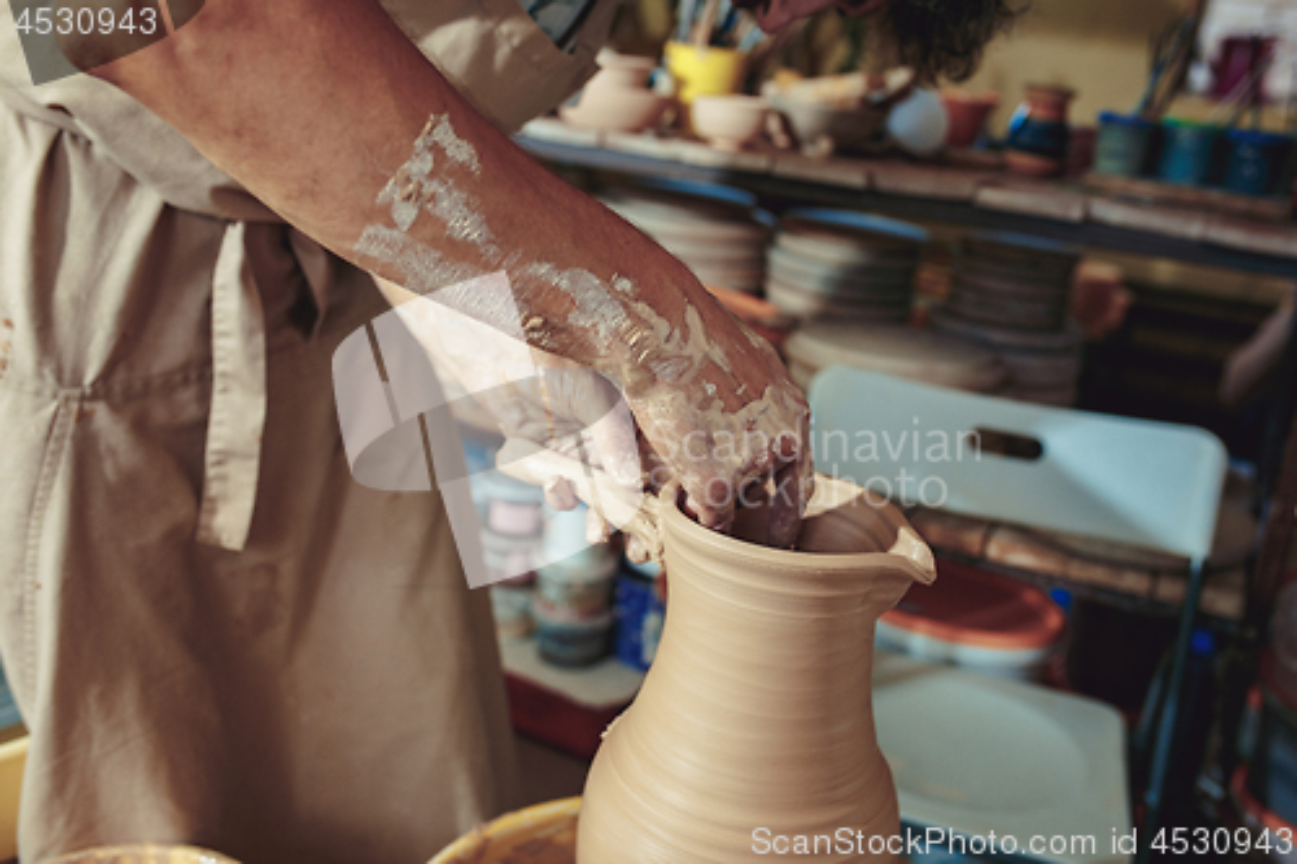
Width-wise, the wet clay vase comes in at 165 mm.
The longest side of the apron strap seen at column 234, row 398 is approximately 225 mm.
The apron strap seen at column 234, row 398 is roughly 34 mm across.
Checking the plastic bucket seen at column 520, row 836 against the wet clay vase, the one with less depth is the wet clay vase.
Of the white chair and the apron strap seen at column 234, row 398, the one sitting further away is the white chair.
